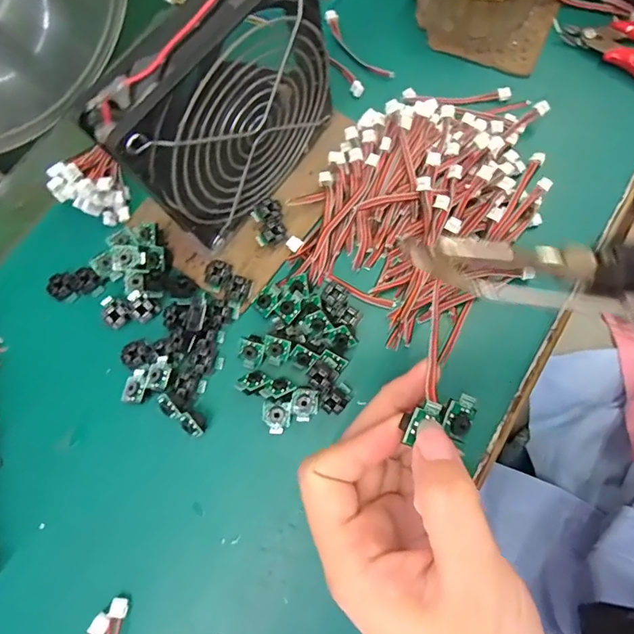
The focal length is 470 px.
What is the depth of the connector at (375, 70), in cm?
32.7
